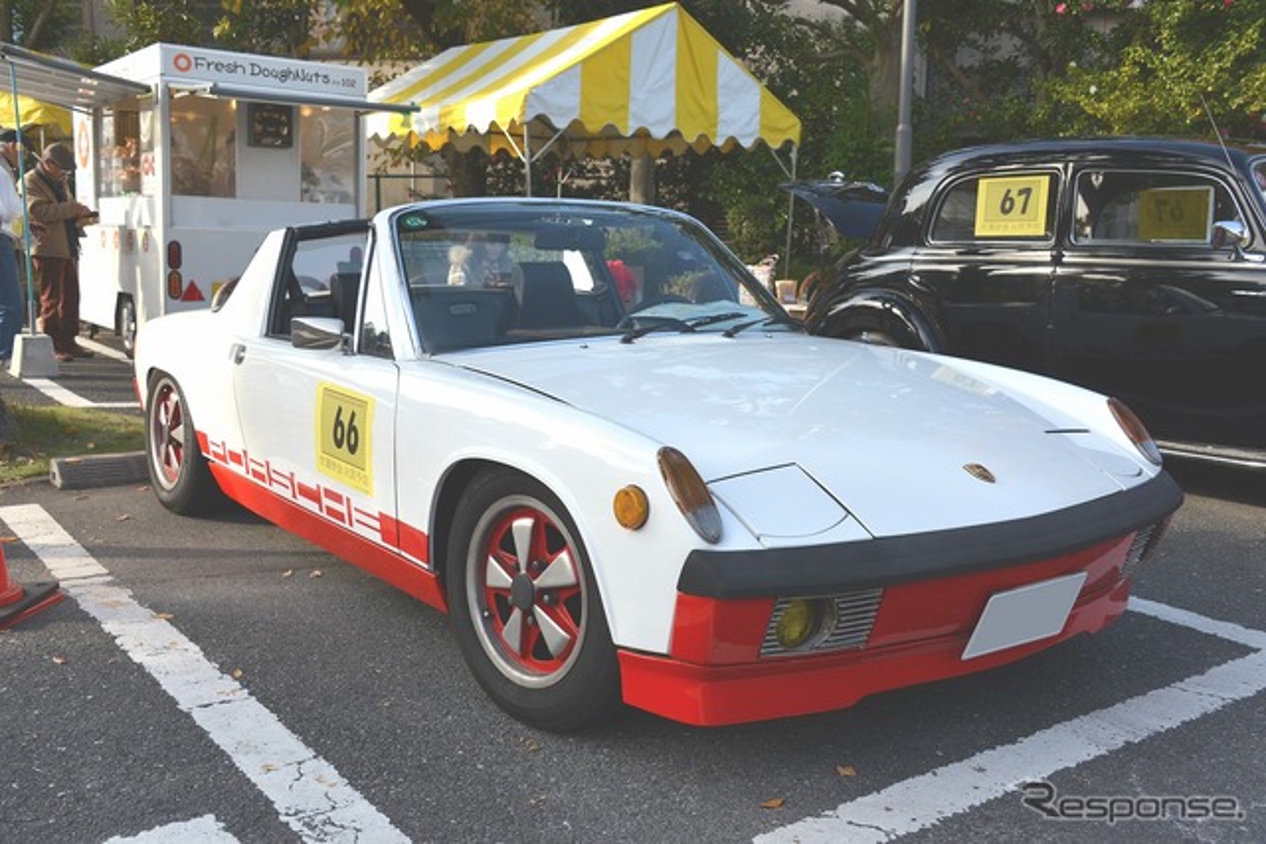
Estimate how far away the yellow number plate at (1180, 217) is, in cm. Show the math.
Edge pixels: (1138, 213), (1212, 213)
Physical size: about 36.1 cm
Size in the image = 1212 - 1138 = 74 px
Focal length: about 1210 px
Distance from the camera = focal length * physical size / size in the image = 1210 * 36.1 / 74 = 590.3 cm
